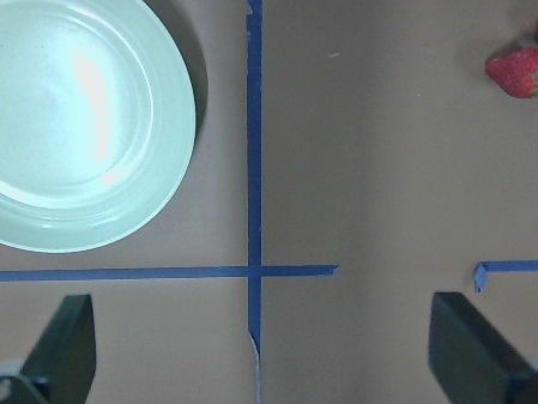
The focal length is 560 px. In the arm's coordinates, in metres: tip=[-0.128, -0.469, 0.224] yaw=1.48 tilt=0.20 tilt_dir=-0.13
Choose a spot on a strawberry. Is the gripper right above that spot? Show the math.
Strawberry: at (520, 73)
Where the gripper would land: (246, 94)
Offset right in the picture: about 0.162 m
Offset up in the picture: about 0.017 m
Picture right, in the arm's axes = (cos(yaw), sin(yaw)) = (cos(1.48), sin(1.48)) = (0.091, 0.996)
Picture up, in the arm's axes = (-sin(yaw), cos(yaw)) = (-0.996, 0.091)
Move = offset right * picture right + offset up * picture up = 0.162 * (0.091, 0.996) + 0.017 * (-0.996, 0.091) = (-0.002, 0.163) m
Goal = tip + move = (-0.128, -0.469) + (-0.002, 0.163) = (-0.130, -0.306) m
Length of the move = sqrt((-0.002)^2 + 0.163^2) = 0.163 m
Lined up (within 0.02 m)? 0.163 >= 0.02, so no
